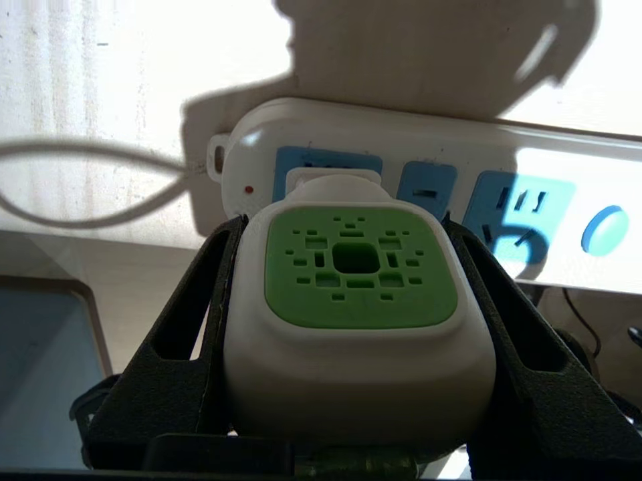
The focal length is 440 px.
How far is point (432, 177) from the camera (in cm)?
14.6
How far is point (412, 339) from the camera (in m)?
0.075
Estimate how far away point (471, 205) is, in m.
0.152
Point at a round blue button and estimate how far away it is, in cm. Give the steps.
Pixel: (604, 234)
Edge pixels: (588, 252), (622, 210)
Apparent size = √((622 − 588)² + (252 − 210)²) = 54 px
True size ≈ 1.9 cm
Depth = focal length × true size / apparent size = 440 × 1.9 / 54 = 15.5 cm
